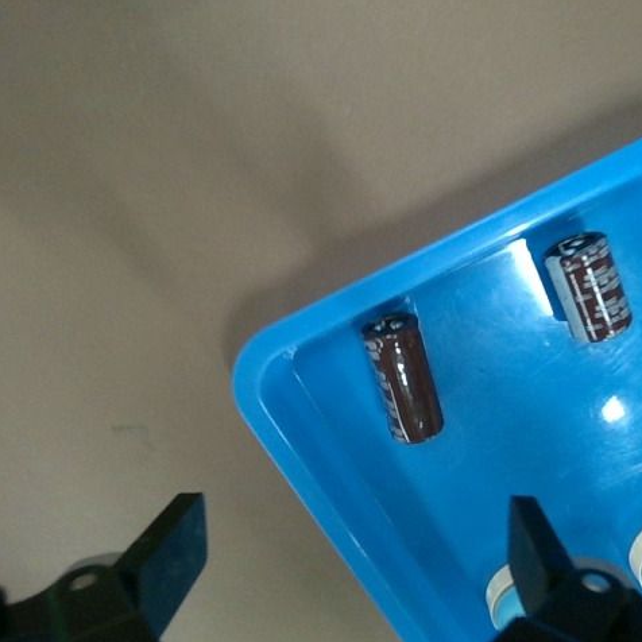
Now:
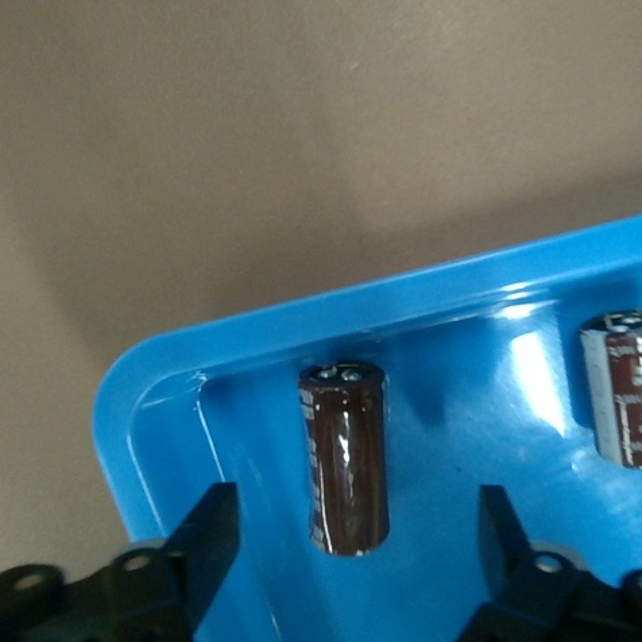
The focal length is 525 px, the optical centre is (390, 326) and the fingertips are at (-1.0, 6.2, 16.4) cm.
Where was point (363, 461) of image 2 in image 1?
[417, 379]
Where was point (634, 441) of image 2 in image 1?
[594, 324]
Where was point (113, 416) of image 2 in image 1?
[247, 390]
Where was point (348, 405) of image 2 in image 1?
[399, 344]
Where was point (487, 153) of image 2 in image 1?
[454, 148]
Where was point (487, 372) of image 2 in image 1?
[487, 299]
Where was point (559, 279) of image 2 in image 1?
[520, 231]
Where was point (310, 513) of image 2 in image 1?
[388, 420]
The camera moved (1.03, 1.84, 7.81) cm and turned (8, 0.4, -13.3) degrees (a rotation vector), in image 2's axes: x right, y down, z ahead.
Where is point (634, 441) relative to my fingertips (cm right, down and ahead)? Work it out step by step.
Match in image 1: (594, 324)
Lens distortion: small
With the camera's turn undone = (594, 324) rotated by (-8, -0.4, 13.3) degrees = (579, 444)
Parallax in x = 579 - 634 = -55 px
Pixels from centre = 579 - 390 = 189 px
Depth = (focal length · move right - pixels from centre · move ahead) / parallax = (525 · 1.03 - 189 · 7.81) / (-55) = (540.75 - 1476.09) / (-55) = -935.34 / (-55) = 17.0 cm
Right of the camera = (x - centre x) · depth / focal length = (634 - 390) · 17.0 / 525 = 7.9 cm
Down from the camera = (y - centre y) · depth / focal length = (441 - 326) · 17.0 / 525 = 3.7 cm
From the fingertips = (right, down, depth) - fingertips = (7.9, 3.7, 17.0) - (-1.0, 6.2, 16.4) = (8.9, -2.5, 0.6) cm
Between the fingers? no
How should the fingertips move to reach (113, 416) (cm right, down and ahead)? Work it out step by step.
Match in image 1: (247, 390)
Lens distortion: small
With the camera's turn undone = (247, 390) rotated by (-8, -0.4, 13.3) degrees = (220, 429)
Parallax in x = 220 - 113 = 107 px
Pixels from centre = 220 - 390 = -170 px
Depth = (focal length · move right - pixels from centre · move ahead) / parallax = (525 · 1.03 - (-170) · 7.81) / 107 = (540.75 - (-1327.7)) / 107 = 1868.45 / 107 = 17.5 cm
Right of the camera = (x - centre x) · depth / focal length = (113 - 390) · 17.5 / 525 = -9.2 cm
Down from the camera = (y - centre y) · depth / focal length = (416 - 326) · 17.5 / 525 = 3.0 cm
From the fingertips = (right, down, depth) - fingertips = (-9.2, 3.0, 17.5) - (-1.0, 6.2, 16.4) = (-8.2, -3.2, 1.1) cm
Between the fingers? no
